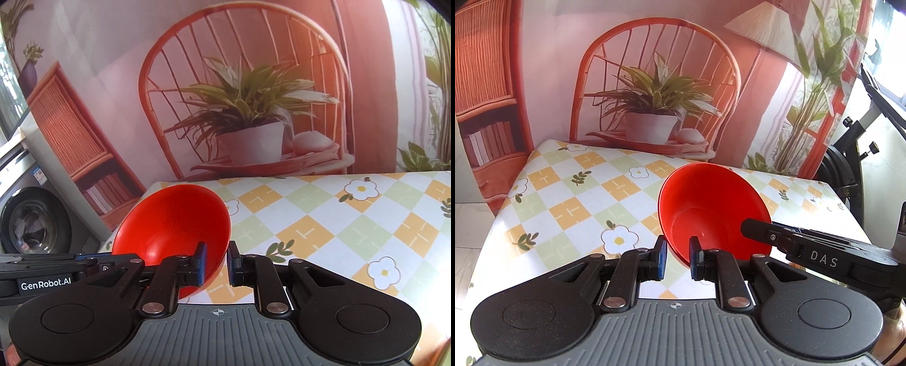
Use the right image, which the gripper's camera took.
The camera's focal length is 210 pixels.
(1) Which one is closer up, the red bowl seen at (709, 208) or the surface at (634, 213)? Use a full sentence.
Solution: Out of the red bowl seen at (709, 208) and the surface at (634, 213), closest to the camera is the red bowl seen at (709, 208).
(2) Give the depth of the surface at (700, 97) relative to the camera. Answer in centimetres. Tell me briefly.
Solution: The surface at (700, 97) sits 50.7 centimetres from the camera.
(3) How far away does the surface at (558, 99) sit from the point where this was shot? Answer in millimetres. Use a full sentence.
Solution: Seen from the camera, the surface at (558, 99) lies at a depth of 405 millimetres.
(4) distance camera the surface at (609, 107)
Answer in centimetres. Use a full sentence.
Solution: The estimated depth of the surface at (609, 107) from the camera is 46.8 centimetres.
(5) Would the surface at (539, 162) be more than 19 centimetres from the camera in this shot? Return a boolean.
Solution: true
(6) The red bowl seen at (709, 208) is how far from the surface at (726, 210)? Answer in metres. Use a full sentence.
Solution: The surface at (726, 210) and the red bowl seen at (709, 208) are 0.019 metres apart.
